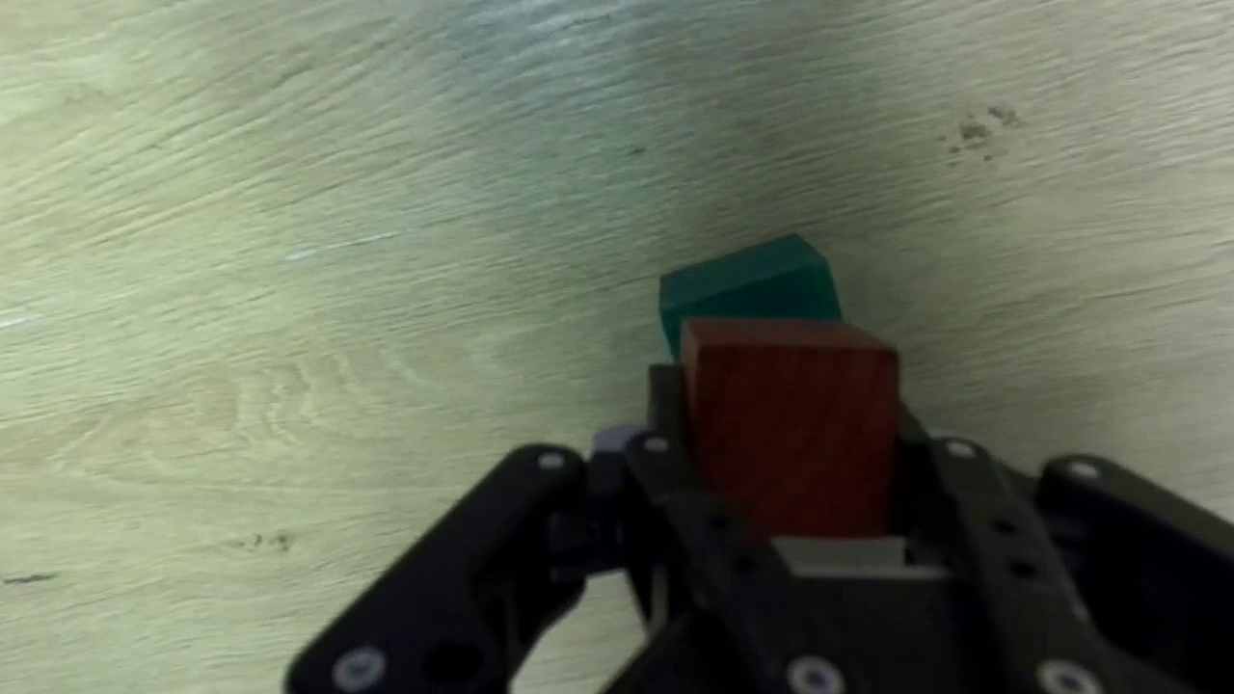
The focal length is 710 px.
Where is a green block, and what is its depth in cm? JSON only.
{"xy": [746, 281], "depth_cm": 19.8}
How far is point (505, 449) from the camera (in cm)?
27.6
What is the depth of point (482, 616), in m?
0.089
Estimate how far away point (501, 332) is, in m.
0.261
